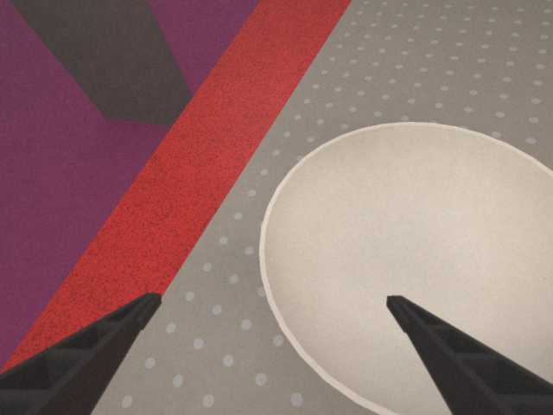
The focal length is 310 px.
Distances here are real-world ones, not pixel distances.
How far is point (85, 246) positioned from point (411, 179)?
1.151 m

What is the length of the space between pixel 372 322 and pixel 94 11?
1192 millimetres

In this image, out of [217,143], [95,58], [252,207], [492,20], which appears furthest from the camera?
[95,58]

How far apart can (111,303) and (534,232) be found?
0.286m

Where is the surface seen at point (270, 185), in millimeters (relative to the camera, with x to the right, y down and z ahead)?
(-5, -19, 265)

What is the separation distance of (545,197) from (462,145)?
0.179 ft

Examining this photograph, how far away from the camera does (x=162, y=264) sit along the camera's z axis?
24.3cm

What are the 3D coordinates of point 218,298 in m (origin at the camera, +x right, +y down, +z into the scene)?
(-0.041, 0.065, 0.219)

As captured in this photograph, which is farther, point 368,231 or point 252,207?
point 252,207

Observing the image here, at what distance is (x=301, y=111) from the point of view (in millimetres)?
307

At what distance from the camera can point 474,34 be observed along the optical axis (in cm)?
32.5

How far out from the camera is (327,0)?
41.5 centimetres

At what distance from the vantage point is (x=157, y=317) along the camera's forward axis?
0.220m

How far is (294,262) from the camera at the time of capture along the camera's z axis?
201 millimetres

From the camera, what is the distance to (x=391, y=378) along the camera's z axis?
15.9cm

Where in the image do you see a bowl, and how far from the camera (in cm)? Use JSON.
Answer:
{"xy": [416, 243], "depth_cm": 21.2}

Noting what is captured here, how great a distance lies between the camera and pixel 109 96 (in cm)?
130.6

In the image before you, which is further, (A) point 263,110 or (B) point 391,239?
(A) point 263,110
